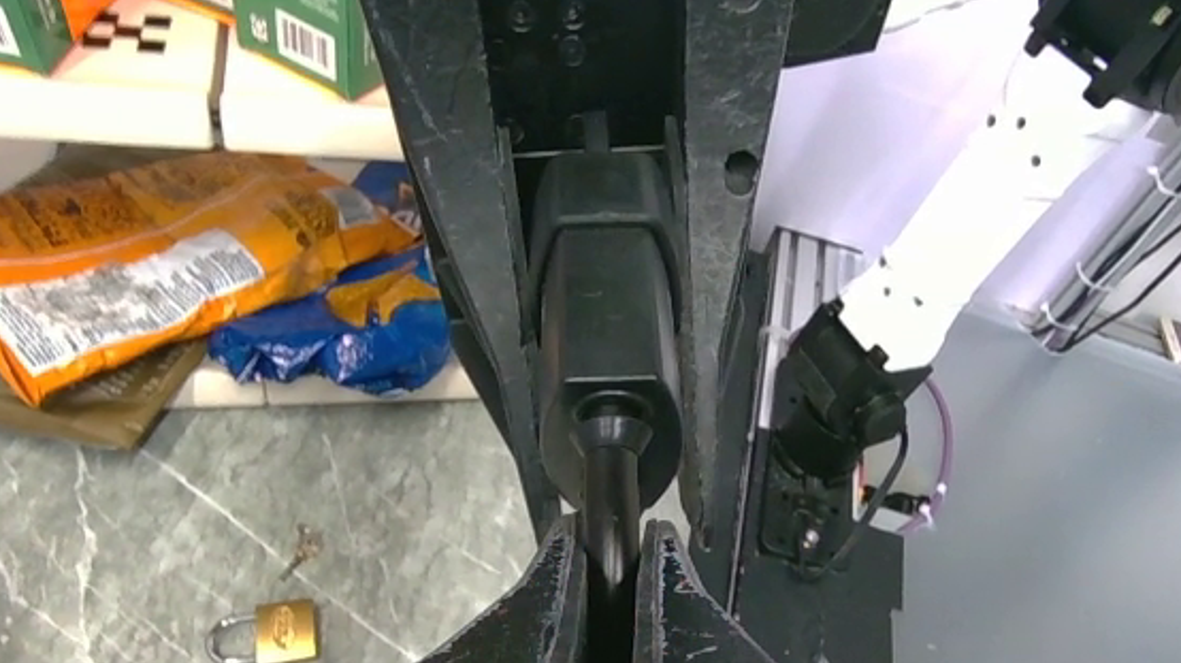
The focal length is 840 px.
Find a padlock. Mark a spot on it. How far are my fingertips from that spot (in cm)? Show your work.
Where the fingertips would meet: at (627, 537), depth: about 14.9 cm
Padlock: at (286, 625), depth: about 47.7 cm
Forward = object depth - fingertip depth = 47.7 - 14.9 = 32.8 cm
Right of the fingertips: about -20.9 cm
Down from the fingertips: about 9.0 cm
Straight-line distance = sqrt(forward^2 + right^2 + down^2) = sqrt(32.8^2 + (-20.9)^2 + 9.0^2) = 39.9 cm
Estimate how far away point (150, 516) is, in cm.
50.7
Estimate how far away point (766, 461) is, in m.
0.649
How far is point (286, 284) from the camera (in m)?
0.556
